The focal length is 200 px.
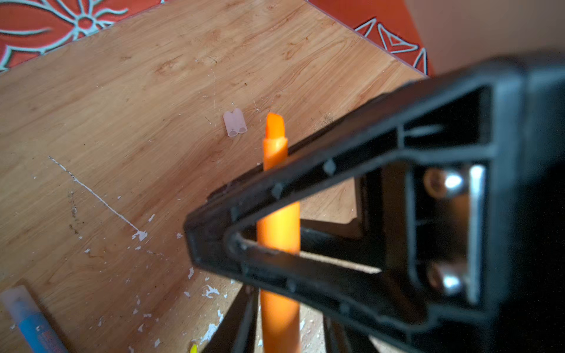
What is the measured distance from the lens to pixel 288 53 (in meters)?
0.406

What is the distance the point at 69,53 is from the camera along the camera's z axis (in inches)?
13.69

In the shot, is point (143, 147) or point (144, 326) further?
point (143, 147)

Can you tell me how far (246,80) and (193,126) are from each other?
128 mm

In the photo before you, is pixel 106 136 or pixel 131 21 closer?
pixel 106 136

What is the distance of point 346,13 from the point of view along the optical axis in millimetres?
519

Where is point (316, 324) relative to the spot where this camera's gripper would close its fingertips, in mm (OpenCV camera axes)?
(34, 114, 132)

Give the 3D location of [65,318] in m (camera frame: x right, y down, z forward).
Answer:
(-0.232, 0.145, 0.207)

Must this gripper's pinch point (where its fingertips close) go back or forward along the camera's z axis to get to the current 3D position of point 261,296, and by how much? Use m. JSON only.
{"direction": "back", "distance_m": 0.022}

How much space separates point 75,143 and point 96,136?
0.026m

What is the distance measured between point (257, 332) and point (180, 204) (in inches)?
6.79

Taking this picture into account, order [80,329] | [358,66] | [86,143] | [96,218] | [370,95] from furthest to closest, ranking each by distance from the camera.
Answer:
[358,66] → [370,95] → [86,143] → [96,218] → [80,329]

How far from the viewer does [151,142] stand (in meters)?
0.296

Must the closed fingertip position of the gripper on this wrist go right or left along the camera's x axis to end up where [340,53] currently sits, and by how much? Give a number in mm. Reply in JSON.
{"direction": "right", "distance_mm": 113}

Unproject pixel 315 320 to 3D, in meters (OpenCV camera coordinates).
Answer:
(0.032, 0.161, 0.227)

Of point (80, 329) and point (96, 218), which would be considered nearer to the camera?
point (80, 329)

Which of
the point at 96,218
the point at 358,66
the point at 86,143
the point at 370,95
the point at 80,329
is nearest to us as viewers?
the point at 80,329

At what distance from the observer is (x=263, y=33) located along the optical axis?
1.387ft

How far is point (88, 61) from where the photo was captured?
346 millimetres

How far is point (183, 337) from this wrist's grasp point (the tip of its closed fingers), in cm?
19.7

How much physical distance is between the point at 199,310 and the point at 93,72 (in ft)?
1.312

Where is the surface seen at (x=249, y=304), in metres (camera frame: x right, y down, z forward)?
(-0.014, 0.047, 0.074)

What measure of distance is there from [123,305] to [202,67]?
0.351 metres

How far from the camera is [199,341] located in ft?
0.688

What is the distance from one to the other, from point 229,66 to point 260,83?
0.229ft

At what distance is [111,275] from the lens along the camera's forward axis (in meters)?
0.225

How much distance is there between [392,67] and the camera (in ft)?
1.382
